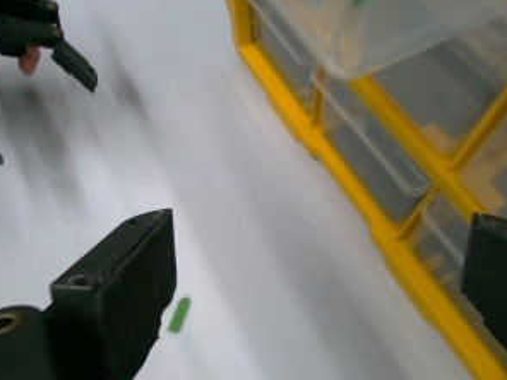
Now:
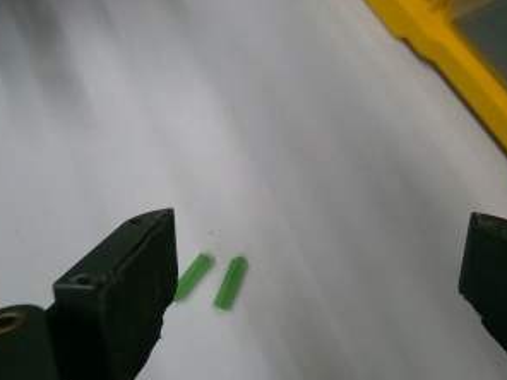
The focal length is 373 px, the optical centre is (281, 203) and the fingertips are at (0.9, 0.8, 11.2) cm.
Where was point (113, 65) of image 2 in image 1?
[102, 171]
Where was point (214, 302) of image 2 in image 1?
[168, 328]
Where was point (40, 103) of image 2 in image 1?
[52, 201]
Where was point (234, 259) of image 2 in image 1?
[181, 299]
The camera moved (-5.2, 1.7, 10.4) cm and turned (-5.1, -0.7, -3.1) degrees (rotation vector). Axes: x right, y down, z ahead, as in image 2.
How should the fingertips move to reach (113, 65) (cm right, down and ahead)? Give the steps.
Match in image 1: (102, 171)
Lens distortion: small
Without the rotation = (102, 171) rotated by (5.1, 0.7, 3.1) degrees = (108, 128)
Disparity in y = 128 - 65 = 63 px
Pixels from centre = 128 - 203 = -75 px
Depth = (focal length * move down - pixels from centre * move ahead) / disparity = (373 * 1.7 - (-75) * 10.4) / 63 = (634.1 - (-780)) / 63 = 1414.1 / 63 = 22.4 cm
Right of the camera = (x - centre x) * depth / focal length = (113 - 281) * 22.4 / 373 = -10.1 cm
Down from the camera = (y - centre y) * depth / focal length = (65 - 203) * 22.4 / 373 = -8.3 cm
From the fingertips = (right, down, depth) - fingertips = (-10.1, -8.3, 22.4) - (0.9, 0.8, 11.2) = (-11.0, -9.1, 11.2) cm
Between the fingers? no
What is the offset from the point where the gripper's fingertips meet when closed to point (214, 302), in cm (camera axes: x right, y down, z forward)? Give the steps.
Match in image 1: (168, 328)
Lens distortion: small
Without the rotation = (168, 328) rotated by (5.1, 0.7, 3.1) degrees = (170, 286)
Disparity in x = 170 - 214 = -44 px
Pixels from centre = 170 - 281 = -111 px
Depth = (focal length * move right - pixels from centre * move ahead) / disparity = (373 * (-5.2) - (-111) * 10.4) / (-44) = (-1939.6 - (-1154.4)) / (-44) = -785.2 / (-44) = 17.8 cm
Right of the camera = (x - centre x) * depth / focal length = (214 - 281) * 17.8 / 373 = -3.2 cm
Down from the camera = (y - centre y) * depth / focal length = (302 - 203) * 17.8 / 373 = 4.7 cm
From the fingertips = (right, down, depth) - fingertips = (-3.2, 4.7, 17.8) - (0.9, 0.8, 11.2) = (-4.1, 3.9, 6.6) cm
Between the fingers? no
